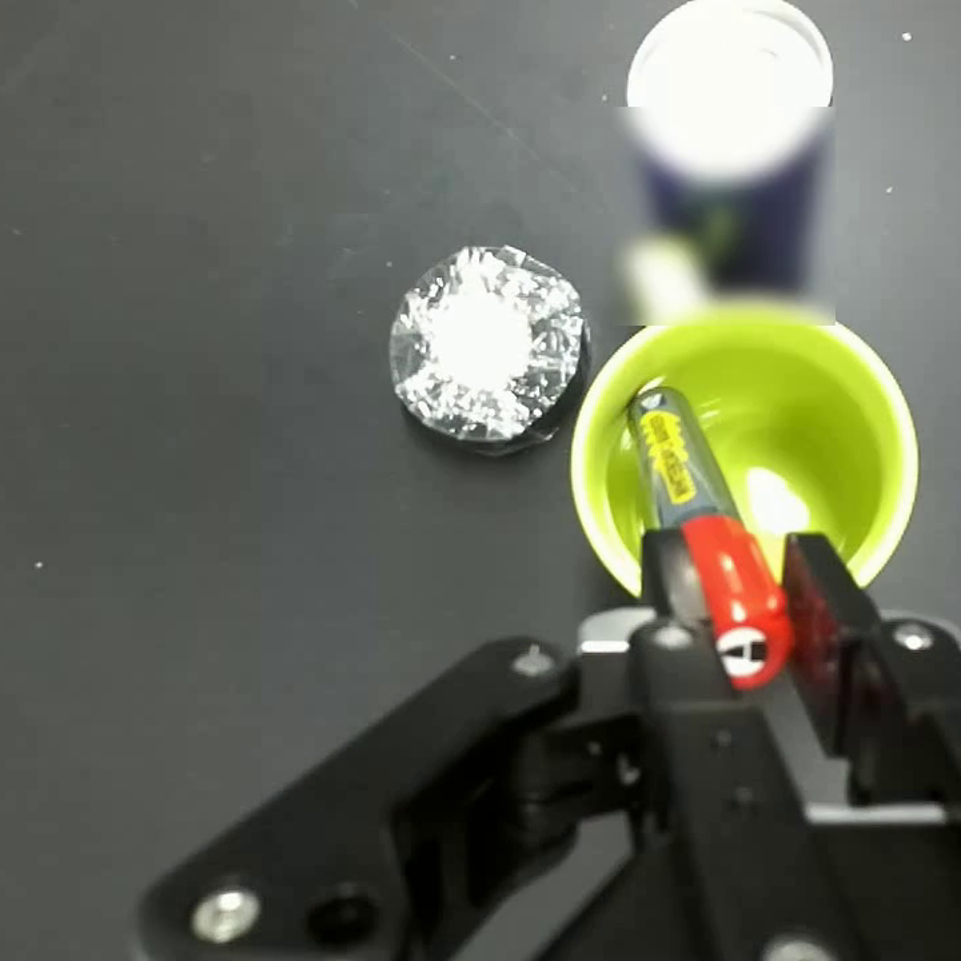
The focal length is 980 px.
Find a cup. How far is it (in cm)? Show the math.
Position in the image: (729, 78)
Edges: (633, 139), (824, 148)
Apparent size = √((824 - 633)² + (148 - 139)²) = 191 px
Real size ≈ 4.9 cm
Depth = focal length · real size / apparent size = 980 · 4.9 / 191 = 25.1 cm
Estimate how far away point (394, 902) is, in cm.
8.5
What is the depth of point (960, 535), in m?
0.33
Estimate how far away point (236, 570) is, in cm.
37.5
